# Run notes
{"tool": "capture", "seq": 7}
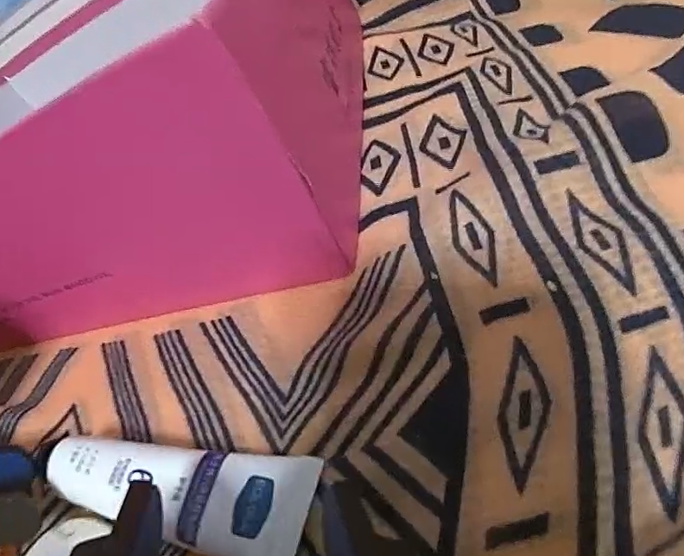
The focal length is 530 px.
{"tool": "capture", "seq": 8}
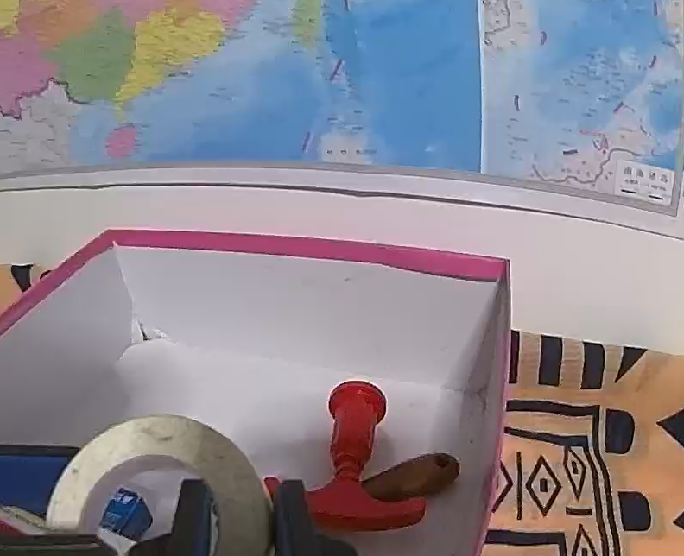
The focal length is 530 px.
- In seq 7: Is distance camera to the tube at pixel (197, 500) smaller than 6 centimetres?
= No.
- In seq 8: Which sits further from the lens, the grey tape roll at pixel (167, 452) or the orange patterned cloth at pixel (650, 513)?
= orange patterned cloth
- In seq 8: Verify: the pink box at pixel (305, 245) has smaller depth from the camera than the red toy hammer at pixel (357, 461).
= No.
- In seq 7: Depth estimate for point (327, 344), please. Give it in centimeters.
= 17.3
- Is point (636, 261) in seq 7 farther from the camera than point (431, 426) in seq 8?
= No.
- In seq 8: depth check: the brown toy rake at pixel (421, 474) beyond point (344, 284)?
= No.
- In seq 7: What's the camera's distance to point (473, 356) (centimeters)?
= 14.9
